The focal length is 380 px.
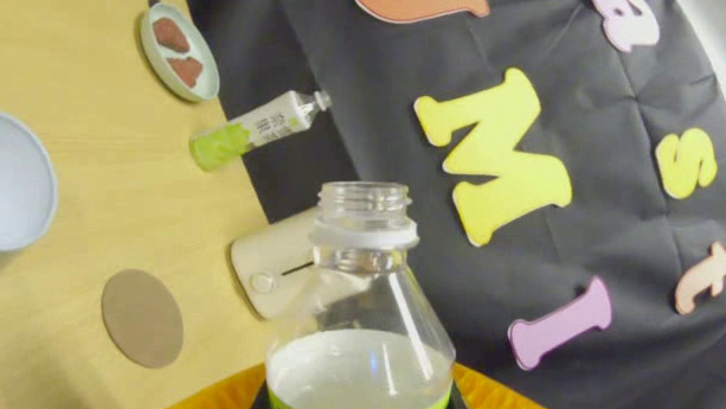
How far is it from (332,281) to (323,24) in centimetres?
74.2

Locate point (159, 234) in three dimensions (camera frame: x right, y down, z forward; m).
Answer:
(-0.236, 0.038, 0.397)

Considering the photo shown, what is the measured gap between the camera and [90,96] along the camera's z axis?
340mm

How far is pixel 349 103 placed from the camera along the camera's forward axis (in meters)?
0.723

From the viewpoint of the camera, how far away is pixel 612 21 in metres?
0.720

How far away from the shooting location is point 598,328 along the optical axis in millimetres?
781

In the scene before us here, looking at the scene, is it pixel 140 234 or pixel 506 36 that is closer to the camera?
pixel 140 234

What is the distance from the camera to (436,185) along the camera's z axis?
754 millimetres

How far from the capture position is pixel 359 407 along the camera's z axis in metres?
0.093

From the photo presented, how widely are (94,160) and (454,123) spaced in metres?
0.638

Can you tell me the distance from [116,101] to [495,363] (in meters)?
0.944

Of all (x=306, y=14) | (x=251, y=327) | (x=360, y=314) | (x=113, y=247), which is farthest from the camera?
(x=306, y=14)

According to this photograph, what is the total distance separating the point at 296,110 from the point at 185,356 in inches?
14.77

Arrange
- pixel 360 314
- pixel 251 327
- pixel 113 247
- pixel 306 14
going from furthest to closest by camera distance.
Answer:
pixel 306 14 → pixel 251 327 → pixel 113 247 → pixel 360 314

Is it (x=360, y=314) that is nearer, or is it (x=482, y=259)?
(x=360, y=314)

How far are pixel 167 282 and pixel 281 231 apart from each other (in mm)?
167

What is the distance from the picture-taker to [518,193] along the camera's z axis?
768 mm

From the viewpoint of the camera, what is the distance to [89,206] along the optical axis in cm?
29.0

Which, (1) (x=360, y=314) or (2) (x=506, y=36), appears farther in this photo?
(2) (x=506, y=36)

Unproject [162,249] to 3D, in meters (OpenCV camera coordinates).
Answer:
(-0.229, 0.057, 0.392)

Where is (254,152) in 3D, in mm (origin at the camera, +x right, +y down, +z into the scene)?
(-214, -118, 724)

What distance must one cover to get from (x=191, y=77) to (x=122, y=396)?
1.819 feet

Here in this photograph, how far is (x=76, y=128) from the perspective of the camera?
302mm
